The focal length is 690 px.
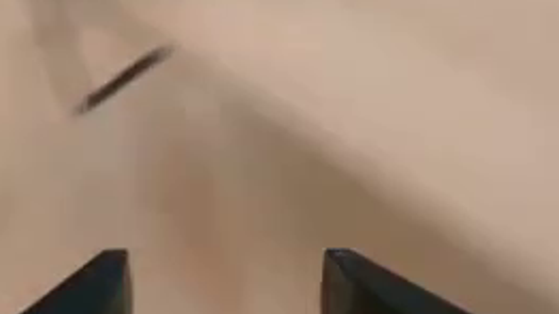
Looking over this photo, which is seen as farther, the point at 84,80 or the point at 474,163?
the point at 84,80

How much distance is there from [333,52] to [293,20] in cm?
3.3

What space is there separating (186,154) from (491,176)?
0.856 feet

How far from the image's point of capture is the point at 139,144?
1.702 feet

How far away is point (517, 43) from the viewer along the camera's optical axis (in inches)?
13.64

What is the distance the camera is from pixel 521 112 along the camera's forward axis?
1.050 feet

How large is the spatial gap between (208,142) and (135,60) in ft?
0.382

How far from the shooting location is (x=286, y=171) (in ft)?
1.623

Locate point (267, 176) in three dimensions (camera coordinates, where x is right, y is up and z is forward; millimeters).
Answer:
(-10, -14, 493)

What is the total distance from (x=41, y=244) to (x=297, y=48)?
0.778ft

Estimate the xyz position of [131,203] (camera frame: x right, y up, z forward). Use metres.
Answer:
(-0.107, -0.034, 0.484)

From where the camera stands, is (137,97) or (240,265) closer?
(240,265)

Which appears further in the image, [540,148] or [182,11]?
[182,11]

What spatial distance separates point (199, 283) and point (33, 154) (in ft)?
0.595

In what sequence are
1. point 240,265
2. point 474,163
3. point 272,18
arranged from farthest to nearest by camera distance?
point 240,265
point 272,18
point 474,163

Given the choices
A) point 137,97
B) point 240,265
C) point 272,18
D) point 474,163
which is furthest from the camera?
point 137,97

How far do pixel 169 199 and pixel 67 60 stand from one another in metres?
0.187

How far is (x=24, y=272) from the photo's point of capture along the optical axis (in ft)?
1.482

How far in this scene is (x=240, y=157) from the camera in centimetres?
50.5

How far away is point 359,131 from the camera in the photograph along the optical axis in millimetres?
319

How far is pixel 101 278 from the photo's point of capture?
8.9 cm

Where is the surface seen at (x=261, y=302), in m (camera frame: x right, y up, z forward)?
(-0.013, -0.090, 0.431)

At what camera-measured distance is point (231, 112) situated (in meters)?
0.533
